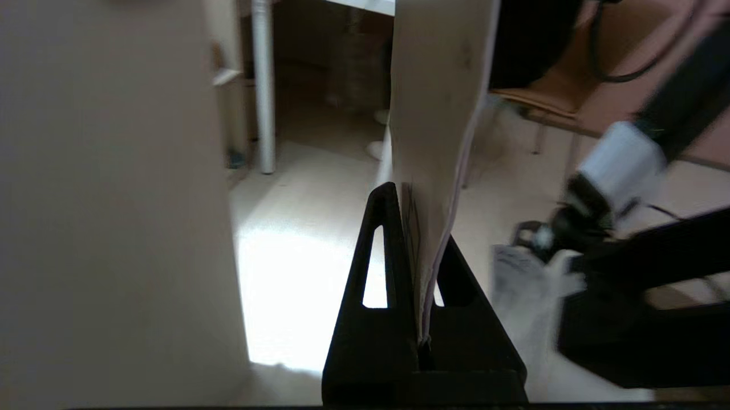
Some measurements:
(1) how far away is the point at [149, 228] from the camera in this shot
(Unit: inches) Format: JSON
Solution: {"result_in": 17.0}
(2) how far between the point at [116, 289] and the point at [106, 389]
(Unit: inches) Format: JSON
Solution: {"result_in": 6.5}
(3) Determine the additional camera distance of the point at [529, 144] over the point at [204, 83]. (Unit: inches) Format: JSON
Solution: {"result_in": 65.3}
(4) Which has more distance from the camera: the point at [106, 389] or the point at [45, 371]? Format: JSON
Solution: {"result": "point at [106, 389]"}
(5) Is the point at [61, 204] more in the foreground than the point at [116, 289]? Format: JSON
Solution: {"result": true}
